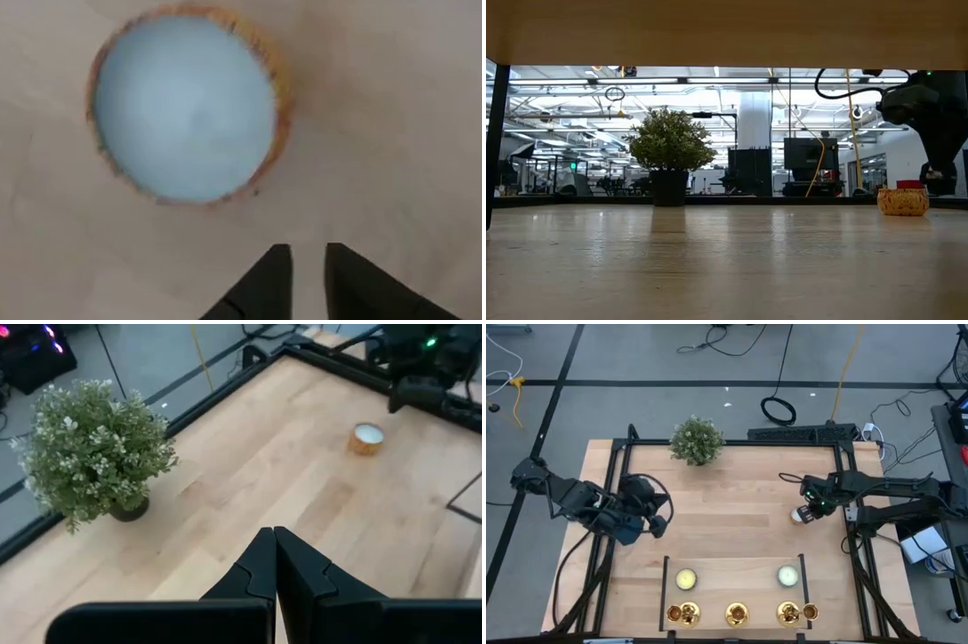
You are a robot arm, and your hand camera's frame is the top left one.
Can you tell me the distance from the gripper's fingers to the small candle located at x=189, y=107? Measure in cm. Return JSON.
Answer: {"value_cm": 5.8}
